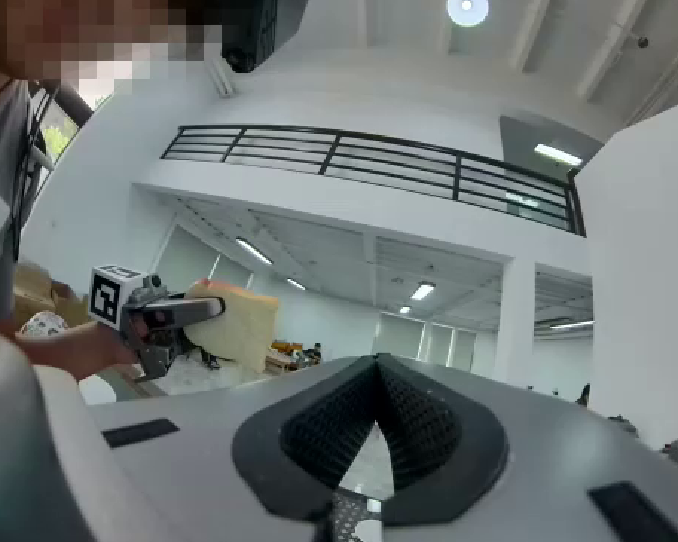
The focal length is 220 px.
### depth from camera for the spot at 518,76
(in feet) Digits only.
7.6

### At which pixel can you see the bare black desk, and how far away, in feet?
not visible

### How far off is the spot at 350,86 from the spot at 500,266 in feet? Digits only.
11.9

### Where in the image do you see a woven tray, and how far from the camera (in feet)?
no woven tray in view

